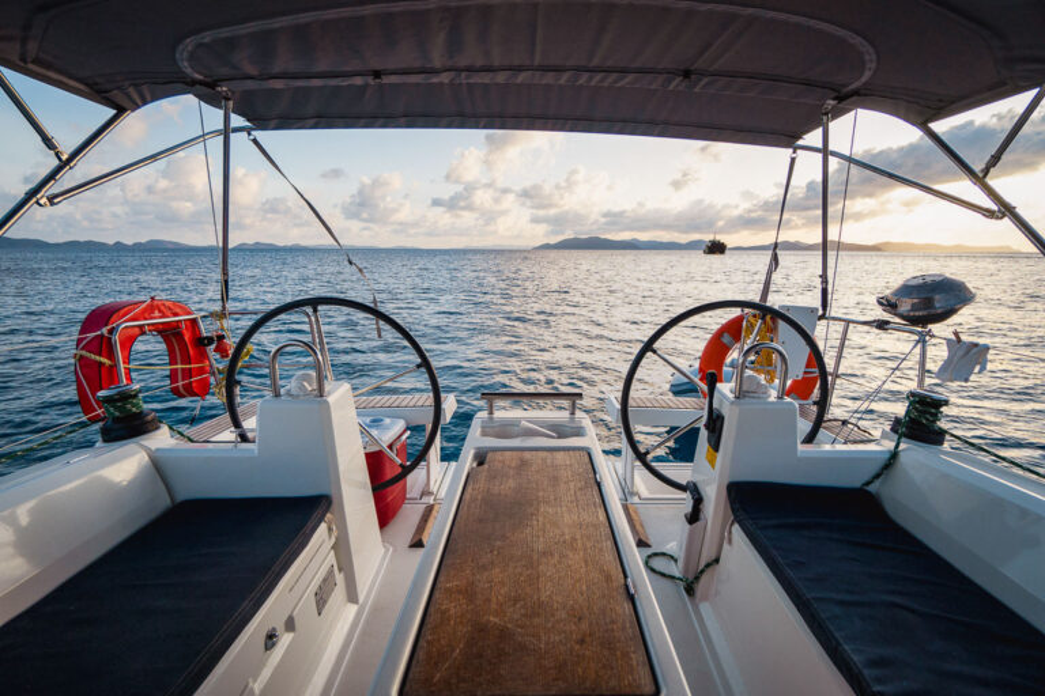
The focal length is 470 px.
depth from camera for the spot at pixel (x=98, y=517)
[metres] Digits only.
1.23
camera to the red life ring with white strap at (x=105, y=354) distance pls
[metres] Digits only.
2.18
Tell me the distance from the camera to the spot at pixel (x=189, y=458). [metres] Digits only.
1.41
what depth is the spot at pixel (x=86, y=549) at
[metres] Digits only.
1.19
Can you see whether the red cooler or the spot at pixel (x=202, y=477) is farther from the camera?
red cooler
